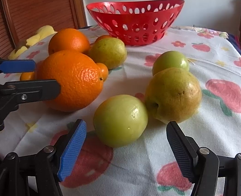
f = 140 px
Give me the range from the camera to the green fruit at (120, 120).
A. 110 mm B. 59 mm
A.

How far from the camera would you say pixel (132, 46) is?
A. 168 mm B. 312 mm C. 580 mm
B.

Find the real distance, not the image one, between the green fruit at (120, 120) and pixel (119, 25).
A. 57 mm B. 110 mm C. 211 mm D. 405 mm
C.

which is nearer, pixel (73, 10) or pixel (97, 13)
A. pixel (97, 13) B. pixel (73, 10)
A.

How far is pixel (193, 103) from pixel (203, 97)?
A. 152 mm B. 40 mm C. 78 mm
C.

